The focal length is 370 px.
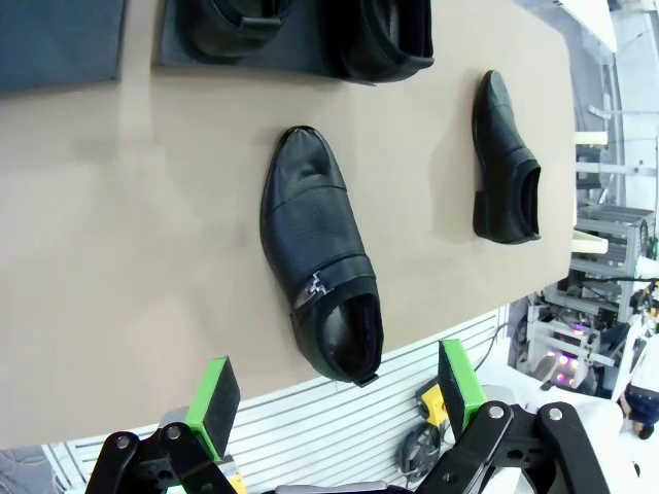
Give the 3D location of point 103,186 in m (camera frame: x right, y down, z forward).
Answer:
(-0.191, -0.056, 0.271)

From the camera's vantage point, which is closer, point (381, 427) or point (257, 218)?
point (257, 218)

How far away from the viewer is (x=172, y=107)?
29.4 centimetres

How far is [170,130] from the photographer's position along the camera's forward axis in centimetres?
29.7

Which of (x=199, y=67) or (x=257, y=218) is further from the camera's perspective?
(x=257, y=218)

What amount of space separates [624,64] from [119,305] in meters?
3.506

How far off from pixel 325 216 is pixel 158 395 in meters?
0.239

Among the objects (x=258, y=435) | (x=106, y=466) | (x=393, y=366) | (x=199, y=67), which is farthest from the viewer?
(x=393, y=366)

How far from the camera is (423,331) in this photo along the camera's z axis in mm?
511

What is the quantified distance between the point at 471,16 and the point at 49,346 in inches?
28.11

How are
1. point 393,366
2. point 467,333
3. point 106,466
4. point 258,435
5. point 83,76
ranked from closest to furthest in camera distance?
point 106,466
point 83,76
point 258,435
point 393,366
point 467,333

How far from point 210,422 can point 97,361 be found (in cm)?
25.0

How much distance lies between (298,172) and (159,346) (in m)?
0.210

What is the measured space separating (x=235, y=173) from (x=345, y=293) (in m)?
0.153

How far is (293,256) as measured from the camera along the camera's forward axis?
35.0cm

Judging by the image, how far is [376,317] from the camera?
37.8 centimetres

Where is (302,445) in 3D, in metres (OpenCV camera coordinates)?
(-0.050, 0.331, 0.586)

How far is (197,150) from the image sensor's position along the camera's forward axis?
313 mm

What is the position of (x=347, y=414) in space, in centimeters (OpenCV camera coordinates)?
(2.9, 29.1, 63.2)

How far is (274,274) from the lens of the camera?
1.214 feet

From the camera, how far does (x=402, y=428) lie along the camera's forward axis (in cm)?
72.3

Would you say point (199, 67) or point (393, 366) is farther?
point (393, 366)

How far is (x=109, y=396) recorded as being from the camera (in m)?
0.288
